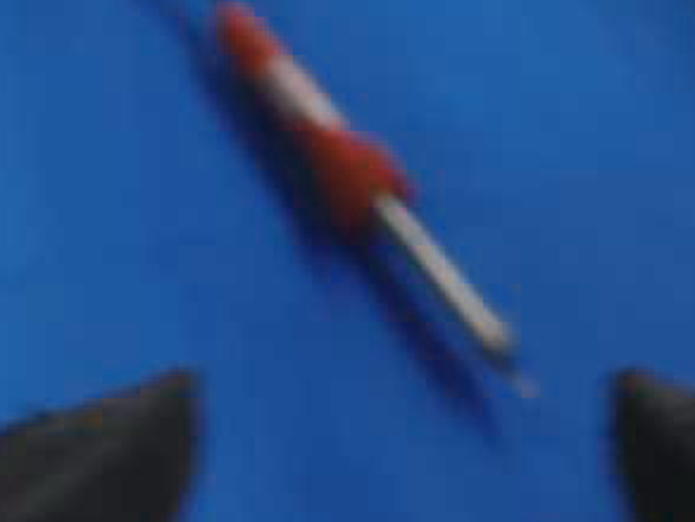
Operator: camera to pixel column 543, row 110 distance pls
Give it in centimeters. Leave out the unit.
Robot: 48.4
Operator: Has pixel column 253, row 91 got more than 110 cm of space between it and the camera? Return a boolean.
Robot: False
Operator: Report the depth value at pixel column 527, row 516. Give it in centimeters. Leave out the unit.
Robot: 36.1
